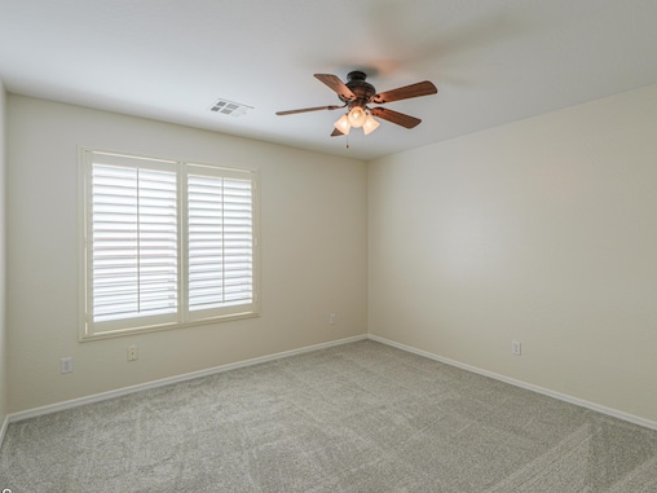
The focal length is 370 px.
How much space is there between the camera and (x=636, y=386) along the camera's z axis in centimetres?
285

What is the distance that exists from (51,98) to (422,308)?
4.16m

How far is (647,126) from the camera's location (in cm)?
277

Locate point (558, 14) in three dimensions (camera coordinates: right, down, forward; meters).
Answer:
(1.20, -1.21, 1.93)

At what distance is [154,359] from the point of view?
3.59 meters

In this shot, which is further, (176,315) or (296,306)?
(296,306)

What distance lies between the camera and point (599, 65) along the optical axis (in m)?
2.45

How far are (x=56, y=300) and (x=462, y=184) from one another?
3980 mm

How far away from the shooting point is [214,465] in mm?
2378

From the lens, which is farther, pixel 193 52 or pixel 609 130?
pixel 609 130

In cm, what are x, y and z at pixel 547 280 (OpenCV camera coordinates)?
(199, 30, 337)

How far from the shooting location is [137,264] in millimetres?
3472

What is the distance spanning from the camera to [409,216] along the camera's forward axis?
15.3ft

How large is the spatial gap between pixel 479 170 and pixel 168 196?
3.14m

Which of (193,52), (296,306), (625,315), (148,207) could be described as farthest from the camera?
(296,306)

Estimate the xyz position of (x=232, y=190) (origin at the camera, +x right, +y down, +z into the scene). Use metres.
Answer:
(-1.04, -0.60, 4.05)

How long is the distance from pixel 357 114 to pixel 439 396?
2.51 m

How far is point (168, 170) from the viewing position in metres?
3.63

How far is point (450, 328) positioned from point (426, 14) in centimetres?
321

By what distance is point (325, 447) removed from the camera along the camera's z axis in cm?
257

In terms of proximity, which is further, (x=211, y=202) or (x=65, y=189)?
(x=211, y=202)

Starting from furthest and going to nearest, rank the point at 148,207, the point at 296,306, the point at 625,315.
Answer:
the point at 296,306
the point at 148,207
the point at 625,315

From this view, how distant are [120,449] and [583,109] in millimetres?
4386
